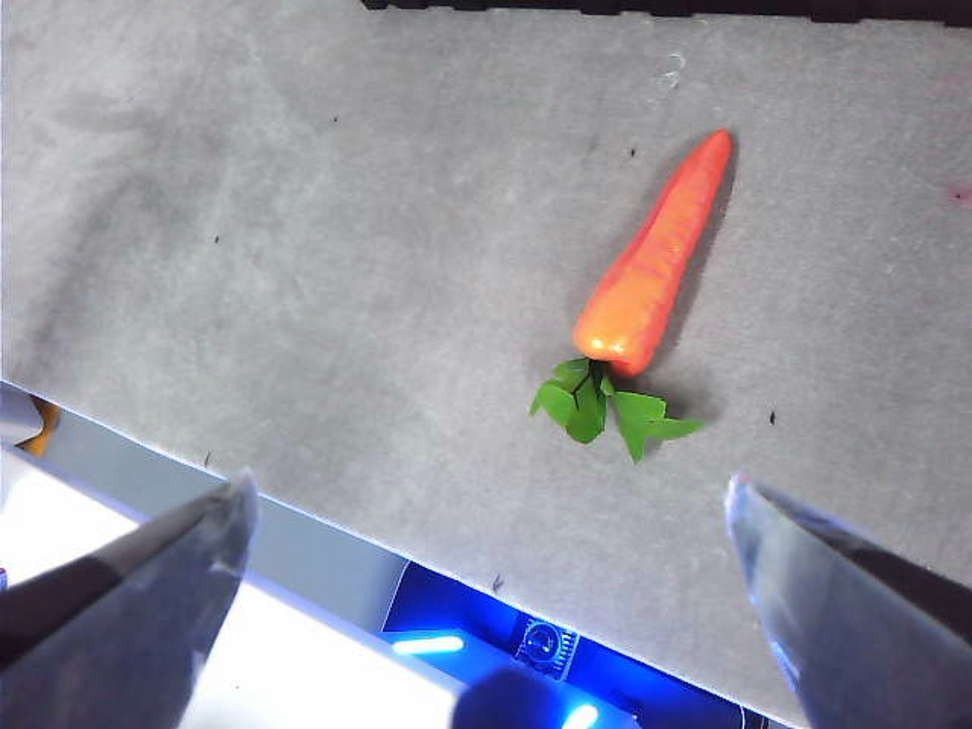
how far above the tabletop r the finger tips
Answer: about 229 millimetres
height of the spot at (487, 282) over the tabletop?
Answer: about 0 millimetres
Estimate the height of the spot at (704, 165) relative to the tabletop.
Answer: about 19 millimetres
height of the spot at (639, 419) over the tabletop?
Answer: about 25 millimetres
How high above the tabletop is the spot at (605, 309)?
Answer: about 34 millimetres
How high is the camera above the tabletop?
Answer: about 355 millimetres
